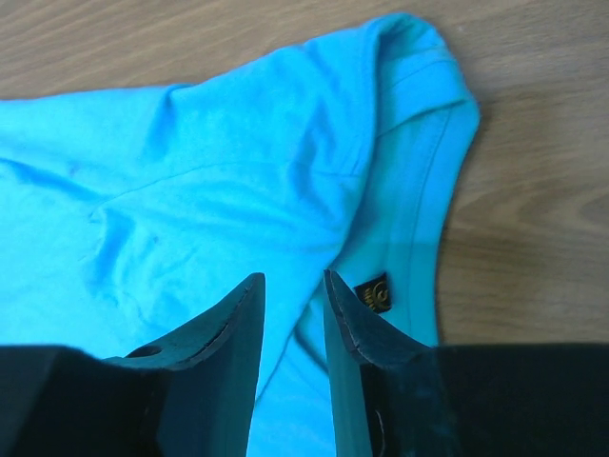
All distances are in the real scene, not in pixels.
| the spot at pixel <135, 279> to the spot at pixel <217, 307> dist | 19cm |
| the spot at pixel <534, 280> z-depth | 15cm |
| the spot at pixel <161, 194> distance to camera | 24cm |
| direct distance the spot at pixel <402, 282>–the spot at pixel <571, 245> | 7cm |
